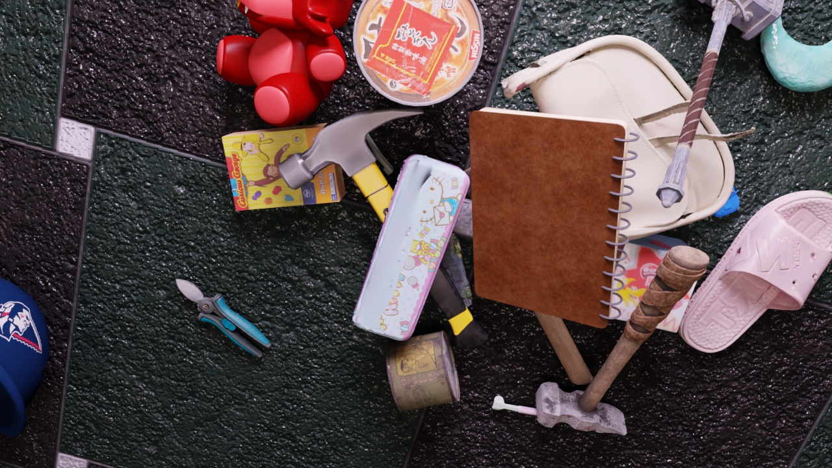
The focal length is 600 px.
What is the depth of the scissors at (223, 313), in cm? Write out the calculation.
Edges: (177, 278), (262, 356)
Real size across the view ≈ 15.2 cm
Size in the image = √((262 − 177)² + (356 − 278)²) = 115 px
Distance = focal length × real size ÷ size in the image = 600 × 15.2 ÷ 115 = 79.3 cm
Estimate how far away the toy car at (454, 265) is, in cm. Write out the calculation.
Edges: (450, 235), (467, 306)
Real size across the view ≈ 9.1 cm
Size in the image = √((467 − 450)² + (306 − 235)²) = 73 px
Distance = focal length × real size ÷ size in the image = 600 × 9.1 ÷ 73 = 74.8 cm
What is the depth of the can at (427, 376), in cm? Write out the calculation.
Edges: (413, 336), (427, 407)
Real size across the view ≈ 9.1 cm
Size in the image = √((427 − 413)² + (407 − 336)²) = 72 px
Distance = focal length × real size ÷ size in the image = 600 × 9.1 ÷ 72 = 75.8 cm
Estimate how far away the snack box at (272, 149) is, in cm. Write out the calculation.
Edges: (229, 179), (341, 167)
Real size across the view ≈ 13.4 cm
Size in the image = √((341 − 229)² + (179 − 167)²) = 113 px
Distance = focal length × real size ÷ size in the image = 600 × 13.4 ÷ 113 = 71.2 cm
